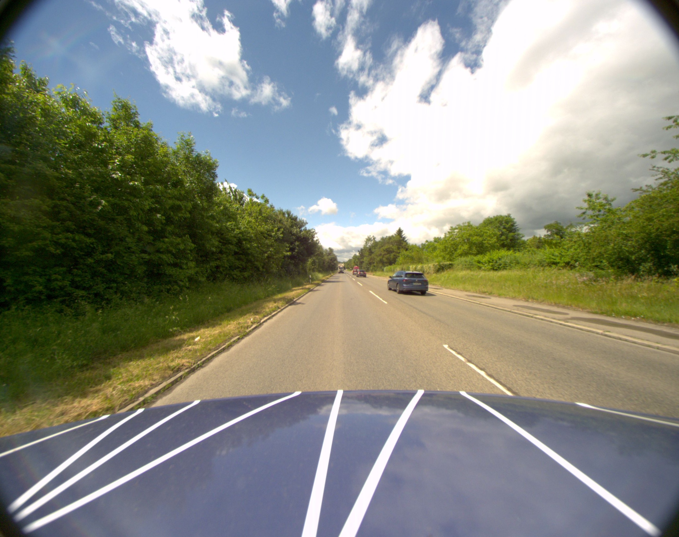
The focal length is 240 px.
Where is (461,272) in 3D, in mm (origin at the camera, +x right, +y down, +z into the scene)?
(13469, 85, 26606)

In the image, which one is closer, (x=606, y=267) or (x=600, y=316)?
(x=600, y=316)

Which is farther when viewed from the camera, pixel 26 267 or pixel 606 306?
pixel 606 306

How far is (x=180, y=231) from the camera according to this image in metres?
10.5

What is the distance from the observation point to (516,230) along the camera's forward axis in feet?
194

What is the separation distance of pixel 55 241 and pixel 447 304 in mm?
13321

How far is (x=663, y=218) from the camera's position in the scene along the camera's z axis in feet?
30.4

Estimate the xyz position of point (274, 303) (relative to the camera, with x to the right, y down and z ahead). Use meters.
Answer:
(-3.15, 1.52, 11.37)

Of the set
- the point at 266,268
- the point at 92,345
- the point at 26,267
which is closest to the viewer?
the point at 92,345

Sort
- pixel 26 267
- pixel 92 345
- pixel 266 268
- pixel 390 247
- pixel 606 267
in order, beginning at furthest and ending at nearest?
pixel 390 247 → pixel 266 268 → pixel 606 267 → pixel 26 267 → pixel 92 345

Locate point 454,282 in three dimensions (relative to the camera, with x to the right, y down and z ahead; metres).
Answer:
(10.86, 1.12, 22.77)

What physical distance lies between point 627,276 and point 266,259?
20.0m

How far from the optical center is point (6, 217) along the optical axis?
16.0ft

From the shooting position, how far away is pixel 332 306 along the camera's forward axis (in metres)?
10.6

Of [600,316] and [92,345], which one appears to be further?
[600,316]

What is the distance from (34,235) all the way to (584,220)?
70.6ft

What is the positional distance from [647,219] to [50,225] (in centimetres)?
1946

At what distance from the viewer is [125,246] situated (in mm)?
7101

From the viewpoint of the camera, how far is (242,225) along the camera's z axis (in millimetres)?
15628

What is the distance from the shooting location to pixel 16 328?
506cm

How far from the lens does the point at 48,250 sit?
545cm

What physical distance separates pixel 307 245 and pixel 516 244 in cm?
5527

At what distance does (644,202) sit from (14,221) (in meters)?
21.0
